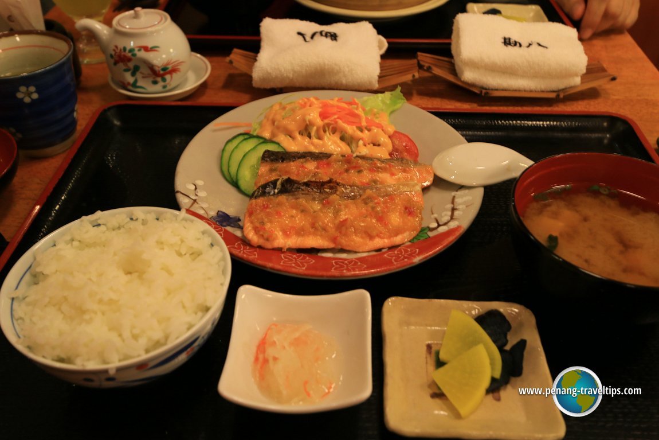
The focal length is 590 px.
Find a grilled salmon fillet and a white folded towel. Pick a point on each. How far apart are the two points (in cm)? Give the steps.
Grilled salmon fillet: at (341, 168), depth ≈ 46.0 cm
White folded towel: at (317, 55), depth ≈ 54.8 cm
Difference across the image ≈ 11.4 cm
Depth difference = 54.8 - 46.0 = 8.8 cm
Distance = √(difference across the image² + depth difference²) = √(11.4² + 8.8²) = 14.4 cm
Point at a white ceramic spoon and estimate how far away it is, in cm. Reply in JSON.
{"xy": [478, 164], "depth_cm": 44.8}
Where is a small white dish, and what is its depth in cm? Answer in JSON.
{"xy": [323, 320], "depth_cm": 35.3}
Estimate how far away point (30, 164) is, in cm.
49.4
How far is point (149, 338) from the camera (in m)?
0.312
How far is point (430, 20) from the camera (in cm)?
67.6
